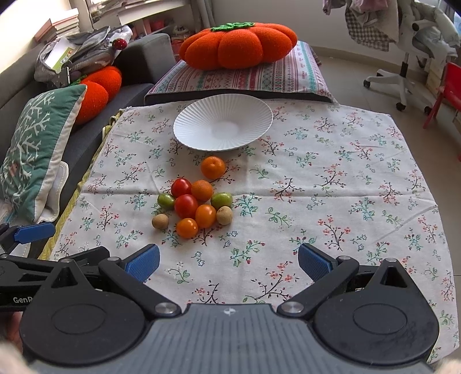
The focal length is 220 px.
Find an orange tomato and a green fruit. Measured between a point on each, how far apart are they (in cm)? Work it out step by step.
Orange tomato: at (205, 213), depth ~ 31.8 cm
Green fruit: at (221, 199), depth ~ 33.3 cm
Gap in the image plane ~ 3.2 cm
Depth gap = 33.3 - 31.8 = 1.5 cm
Straight-line distance = sqrt(gap in the image plane**2 + depth gap**2) = sqrt(3.2**2 + 1.5**2) = 3.5 cm
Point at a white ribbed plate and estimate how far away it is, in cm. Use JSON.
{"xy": [228, 121], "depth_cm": 47.8}
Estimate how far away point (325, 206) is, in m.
0.32
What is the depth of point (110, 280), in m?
0.07
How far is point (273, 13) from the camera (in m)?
1.39
